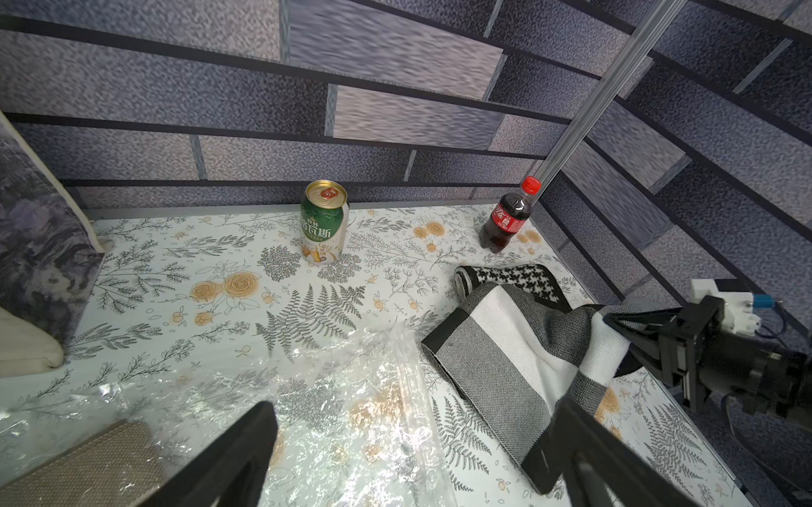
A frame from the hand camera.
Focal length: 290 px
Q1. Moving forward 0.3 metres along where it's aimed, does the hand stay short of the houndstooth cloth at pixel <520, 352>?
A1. No.

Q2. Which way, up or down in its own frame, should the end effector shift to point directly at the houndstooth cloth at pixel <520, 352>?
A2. Down.

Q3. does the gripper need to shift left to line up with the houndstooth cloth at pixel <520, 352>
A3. No.

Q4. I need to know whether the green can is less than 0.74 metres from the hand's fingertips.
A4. Yes.

